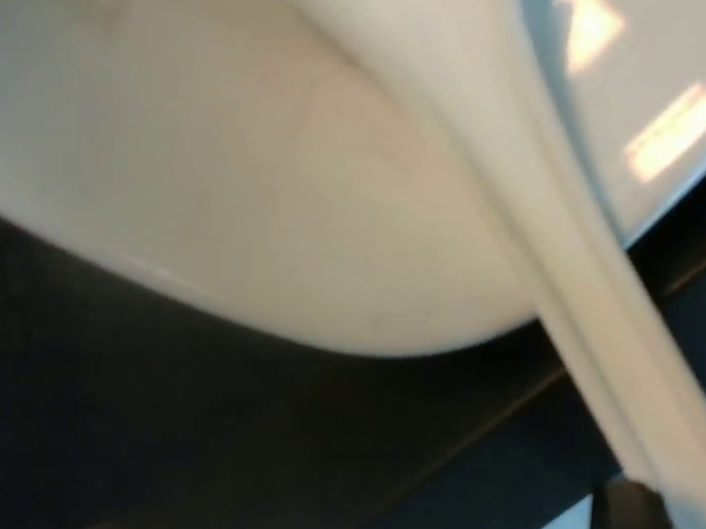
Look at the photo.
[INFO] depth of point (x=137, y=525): 19 centimetres.
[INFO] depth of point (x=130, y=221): 14 centimetres.
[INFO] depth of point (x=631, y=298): 12 centimetres.
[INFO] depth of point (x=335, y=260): 14 centimetres.
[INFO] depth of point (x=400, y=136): 14 centimetres.
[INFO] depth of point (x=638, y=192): 12 centimetres.
